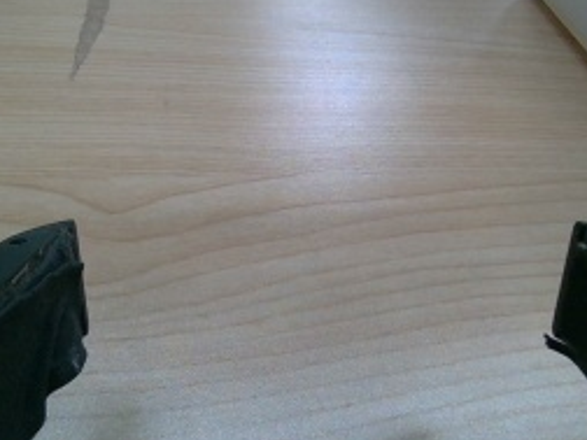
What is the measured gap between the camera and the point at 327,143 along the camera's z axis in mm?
180

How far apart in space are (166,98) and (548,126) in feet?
0.49

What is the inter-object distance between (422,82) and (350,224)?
89 mm

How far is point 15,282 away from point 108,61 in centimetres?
15.2

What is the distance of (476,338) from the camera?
0.445 ft

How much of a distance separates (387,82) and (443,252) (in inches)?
3.44

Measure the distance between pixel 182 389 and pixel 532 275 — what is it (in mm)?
105

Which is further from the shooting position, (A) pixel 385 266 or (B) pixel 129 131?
(B) pixel 129 131

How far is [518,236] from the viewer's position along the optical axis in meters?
0.16

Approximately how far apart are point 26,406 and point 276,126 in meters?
0.13

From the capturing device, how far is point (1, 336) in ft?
0.21

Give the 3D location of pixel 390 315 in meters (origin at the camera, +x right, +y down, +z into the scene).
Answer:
(0.026, 0.026, 0.137)

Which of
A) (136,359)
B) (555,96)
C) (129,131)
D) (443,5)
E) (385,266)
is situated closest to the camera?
(136,359)

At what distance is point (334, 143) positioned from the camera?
181mm

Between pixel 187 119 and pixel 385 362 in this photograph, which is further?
pixel 187 119

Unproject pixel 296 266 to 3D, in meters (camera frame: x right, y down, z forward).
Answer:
(0.001, 0.013, 0.144)

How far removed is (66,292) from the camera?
0.08 meters

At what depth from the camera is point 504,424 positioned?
0.397 ft

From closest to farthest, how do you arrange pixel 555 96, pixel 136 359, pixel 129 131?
pixel 136 359, pixel 129 131, pixel 555 96

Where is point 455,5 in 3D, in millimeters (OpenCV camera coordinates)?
(82, -109, 265)

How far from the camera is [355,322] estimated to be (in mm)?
134

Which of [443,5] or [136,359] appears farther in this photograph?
[443,5]

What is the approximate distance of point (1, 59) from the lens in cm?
19.0
